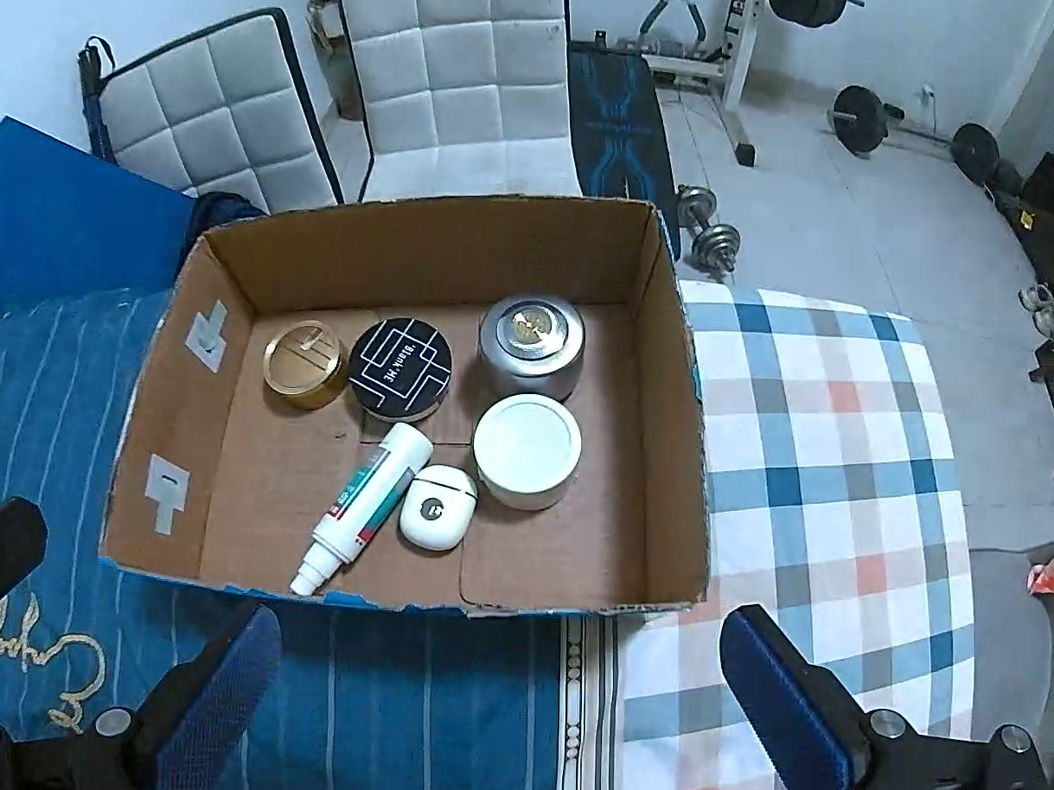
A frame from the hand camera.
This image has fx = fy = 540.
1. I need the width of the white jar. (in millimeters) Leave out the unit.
72
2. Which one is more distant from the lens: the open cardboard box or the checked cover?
checked cover
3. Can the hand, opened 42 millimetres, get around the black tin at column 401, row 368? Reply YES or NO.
NO.
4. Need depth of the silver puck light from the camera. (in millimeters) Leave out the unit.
366
